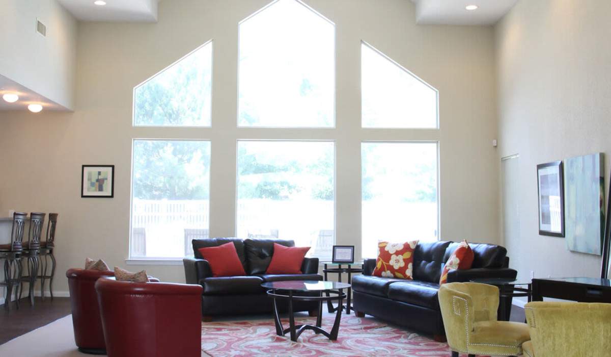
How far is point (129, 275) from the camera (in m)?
4.023
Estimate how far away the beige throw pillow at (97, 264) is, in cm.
494.9
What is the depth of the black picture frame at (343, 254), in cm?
705.9
